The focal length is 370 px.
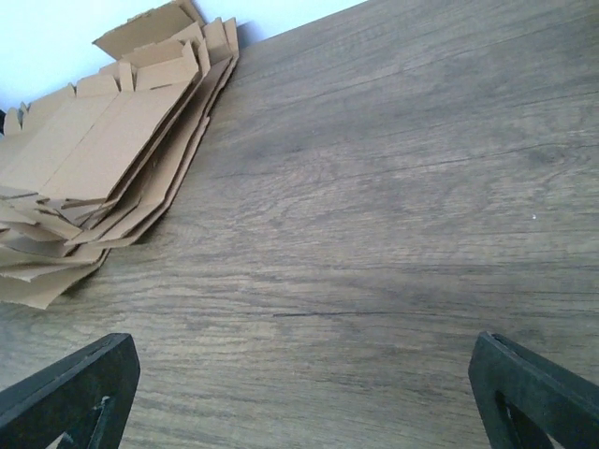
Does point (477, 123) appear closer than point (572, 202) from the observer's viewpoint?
No

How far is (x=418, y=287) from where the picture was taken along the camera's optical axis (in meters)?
0.211

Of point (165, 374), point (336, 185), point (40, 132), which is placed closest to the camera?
point (165, 374)

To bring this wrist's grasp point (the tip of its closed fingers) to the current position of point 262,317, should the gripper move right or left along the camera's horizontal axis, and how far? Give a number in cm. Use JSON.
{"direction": "left", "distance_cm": 2.5}

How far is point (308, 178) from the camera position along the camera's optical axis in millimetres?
305

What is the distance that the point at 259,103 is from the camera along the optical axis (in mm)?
410

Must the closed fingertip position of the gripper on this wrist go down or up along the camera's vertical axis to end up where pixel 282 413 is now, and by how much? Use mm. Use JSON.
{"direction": "down", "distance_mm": 72}

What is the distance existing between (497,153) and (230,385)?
0.750 ft

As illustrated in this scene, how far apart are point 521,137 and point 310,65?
25.1 centimetres

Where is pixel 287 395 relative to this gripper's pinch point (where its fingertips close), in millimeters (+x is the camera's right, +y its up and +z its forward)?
(-7, -63, 113)

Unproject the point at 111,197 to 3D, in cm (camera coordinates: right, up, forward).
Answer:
(-19.1, 2.7, 37.2)

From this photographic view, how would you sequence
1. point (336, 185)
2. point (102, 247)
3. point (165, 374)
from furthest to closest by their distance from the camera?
1. point (102, 247)
2. point (336, 185)
3. point (165, 374)

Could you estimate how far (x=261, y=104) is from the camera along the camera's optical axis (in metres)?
0.407

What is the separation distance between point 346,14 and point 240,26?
170 millimetres

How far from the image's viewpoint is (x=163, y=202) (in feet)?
1.206

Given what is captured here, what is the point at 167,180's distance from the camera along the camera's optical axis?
380 millimetres

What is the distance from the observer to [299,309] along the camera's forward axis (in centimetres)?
23.7

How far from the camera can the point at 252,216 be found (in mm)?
307

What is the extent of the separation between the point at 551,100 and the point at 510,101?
2.5cm

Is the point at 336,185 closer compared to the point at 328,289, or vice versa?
the point at 328,289

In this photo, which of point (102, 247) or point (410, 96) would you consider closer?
point (410, 96)

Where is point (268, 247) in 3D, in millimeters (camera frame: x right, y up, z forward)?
(-23, -18, 280)

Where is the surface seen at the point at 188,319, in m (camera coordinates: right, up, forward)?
(-0.082, -0.071, 0.272)

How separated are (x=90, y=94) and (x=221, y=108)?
0.997ft

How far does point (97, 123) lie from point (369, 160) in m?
0.434

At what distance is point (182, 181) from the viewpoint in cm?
38.3

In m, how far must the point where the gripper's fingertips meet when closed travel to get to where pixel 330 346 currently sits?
0.126
